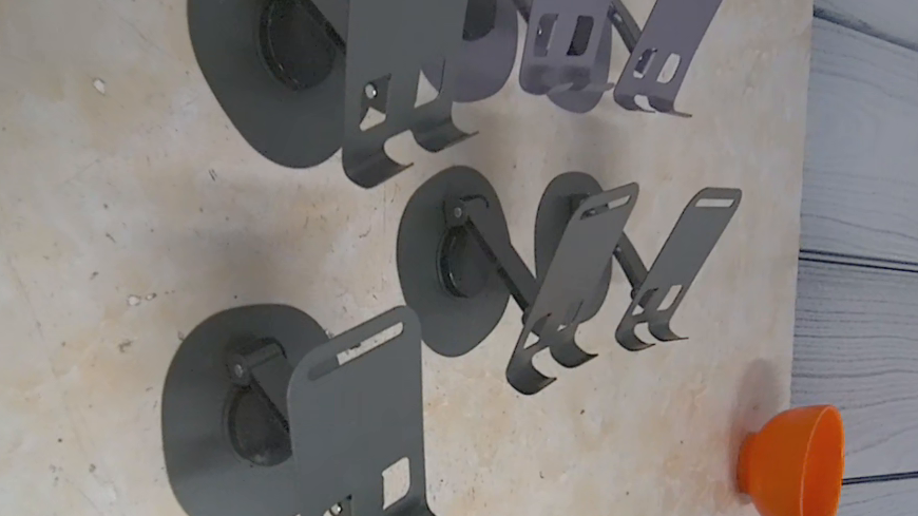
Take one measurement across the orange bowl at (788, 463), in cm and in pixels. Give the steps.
True size ≈ 9.3 cm
Edges: (738, 467), (841, 477)
Apparent size = √((841 − 738)² + (477 − 467)²) = 103 px
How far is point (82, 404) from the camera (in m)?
0.227
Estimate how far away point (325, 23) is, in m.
0.246
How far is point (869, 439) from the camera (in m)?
0.669
